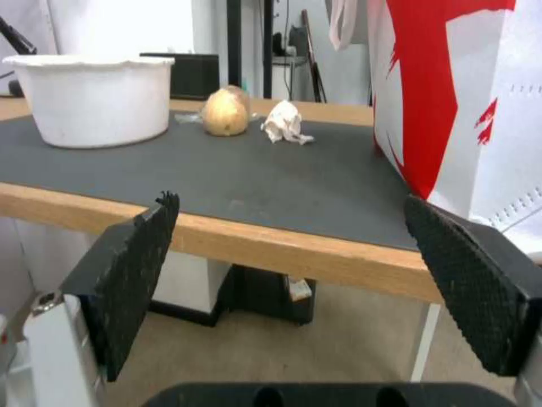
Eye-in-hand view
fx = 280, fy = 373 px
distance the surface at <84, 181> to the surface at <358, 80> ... 2.854 meters
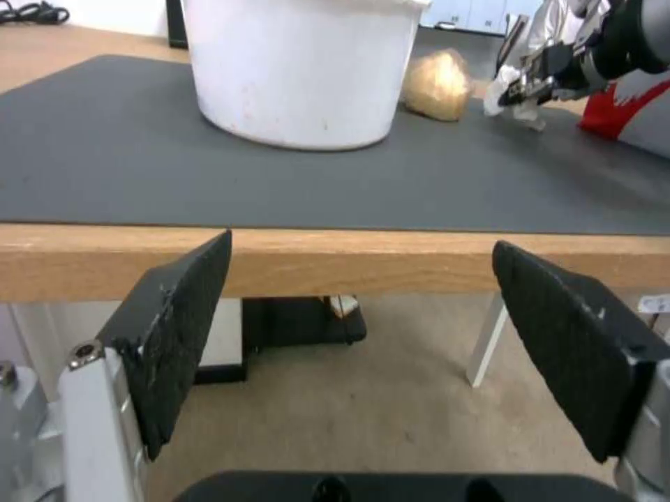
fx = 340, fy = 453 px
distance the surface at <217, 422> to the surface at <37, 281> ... 0.958 meters
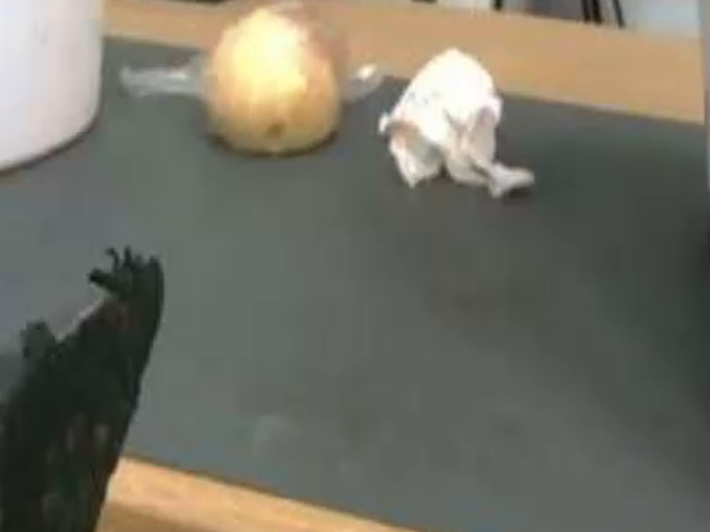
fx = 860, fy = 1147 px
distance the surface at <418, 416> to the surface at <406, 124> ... 0.190 meters
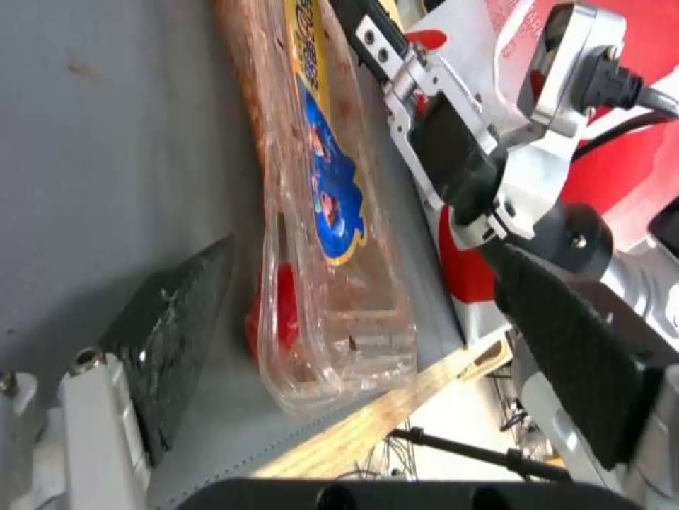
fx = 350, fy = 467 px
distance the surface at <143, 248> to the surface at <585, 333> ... 0.131 meters
